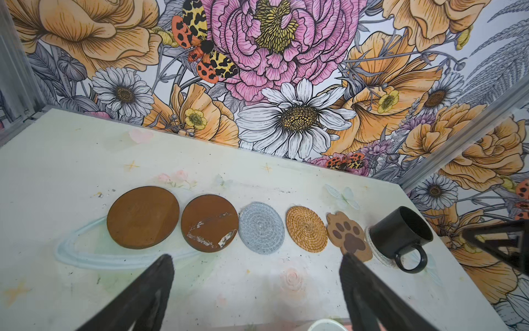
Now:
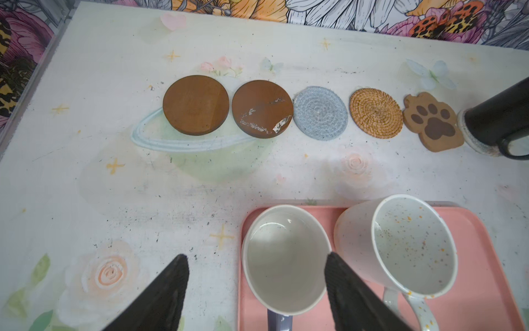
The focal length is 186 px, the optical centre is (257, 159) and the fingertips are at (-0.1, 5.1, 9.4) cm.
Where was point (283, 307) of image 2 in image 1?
out of view
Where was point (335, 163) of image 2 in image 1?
[275, 278]
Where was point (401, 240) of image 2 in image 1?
out of view
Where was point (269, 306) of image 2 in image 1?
out of view
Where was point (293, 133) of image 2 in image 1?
[237, 246]
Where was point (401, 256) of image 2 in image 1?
out of view
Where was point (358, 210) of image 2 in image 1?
out of view
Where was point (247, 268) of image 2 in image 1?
out of view
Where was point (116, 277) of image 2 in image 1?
out of view
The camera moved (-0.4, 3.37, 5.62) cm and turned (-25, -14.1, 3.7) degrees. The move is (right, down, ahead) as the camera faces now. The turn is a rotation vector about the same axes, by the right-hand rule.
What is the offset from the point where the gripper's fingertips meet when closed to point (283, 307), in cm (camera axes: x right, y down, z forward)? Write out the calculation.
In image 1: out of view, so can't triangulate
Estimated depth: about 16.1 cm
Right of the camera: about 2.2 cm
Down from the camera: about 12.0 cm
From the fingertips = (right, down, depth) - fingertips = (2.2, 12.0, 16.1) - (-0.1, 5.1, 9.4) = (2.3, 6.9, 6.7) cm
If I closed now, would that point be between the fingertips? no
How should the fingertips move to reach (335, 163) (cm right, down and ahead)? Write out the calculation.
In image 1: (275, 278)
Lens distortion: small, but non-square pixels can throw off triangulation
Estimated depth: about 31.5 cm
Right of the camera = (x - centre x) * depth / focal length = (335 - 257) * 31.5 / 186 = 13.2 cm
Down from the camera = (y - centre y) * depth / focal length = (163 - 159) * 31.5 / 186 = 0.7 cm
From the fingertips = (right, down, depth) - fingertips = (13.2, 0.7, 31.5) - (-0.1, 5.1, 9.4) = (13.3, -4.4, 22.1) cm
If I closed now, would that point be between the fingertips? no
